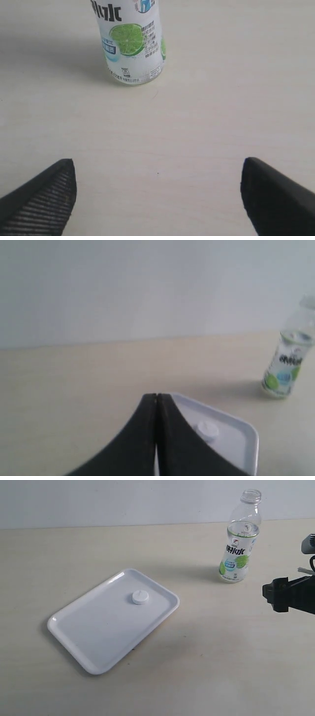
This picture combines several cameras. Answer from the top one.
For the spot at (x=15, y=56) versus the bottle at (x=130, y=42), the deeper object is the spot at (x=15, y=56).
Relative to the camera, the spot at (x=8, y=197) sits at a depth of 7.5 centimetres.
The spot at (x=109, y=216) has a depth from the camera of 21.5 centimetres.
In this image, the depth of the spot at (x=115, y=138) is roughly 25.3 centimetres.
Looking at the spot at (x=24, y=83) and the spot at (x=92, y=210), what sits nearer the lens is the spot at (x=92, y=210).
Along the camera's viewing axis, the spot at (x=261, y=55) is 29.6 centimetres out.
